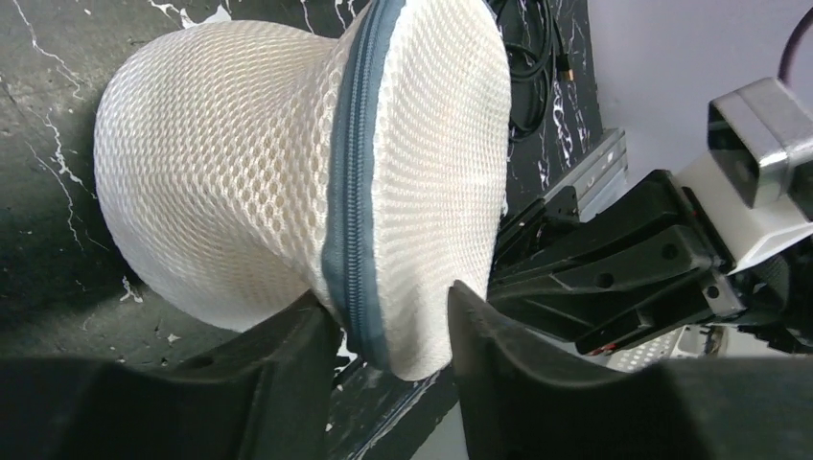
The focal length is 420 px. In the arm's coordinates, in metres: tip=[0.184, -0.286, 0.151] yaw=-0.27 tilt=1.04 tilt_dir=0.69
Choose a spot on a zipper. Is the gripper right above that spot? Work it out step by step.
Zipper: pixel (348, 192)
Going straight down, the gripper lands at: (392, 283)
Offset right in the picture ≈ -0.037 m
Offset up in the picture ≈ 0.032 m
Picture right, in the arm's axes = (cos(yaw), sin(yaw)) = (cos(-0.27), sin(-0.27)) = (0.964, -0.267)
Picture up, in the arm's axes = (-sin(yaw), cos(yaw)) = (0.267, 0.964)
Move = offset right × picture right + offset up × picture up = -0.037 × (0.964, -0.267) + 0.032 × (0.267, 0.964) = (-0.027, 0.041) m
Target = tip + move = (0.184, -0.286) + (-0.027, 0.041) = (0.157, -0.245) m
Length of the move = √((-0.027)² + 0.041²) = 0.049 m
Lined up (within 0.02 m)? 0.049 ≥ 0.02, so no
